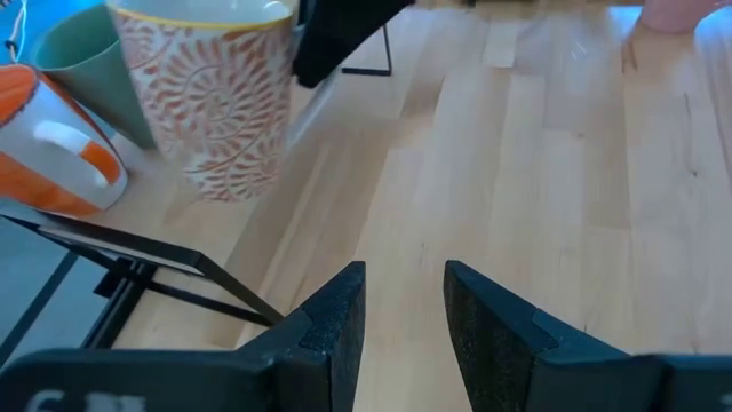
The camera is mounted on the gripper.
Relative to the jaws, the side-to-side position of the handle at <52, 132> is 0.230 m to the left.
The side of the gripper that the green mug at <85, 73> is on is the left.
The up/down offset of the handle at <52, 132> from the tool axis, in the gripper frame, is 0.019 m up.
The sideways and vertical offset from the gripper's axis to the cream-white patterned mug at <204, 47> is 0.085 m to the left and 0.068 m up.
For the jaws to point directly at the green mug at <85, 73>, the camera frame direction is up.
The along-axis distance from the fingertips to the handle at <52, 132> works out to 0.158 m.
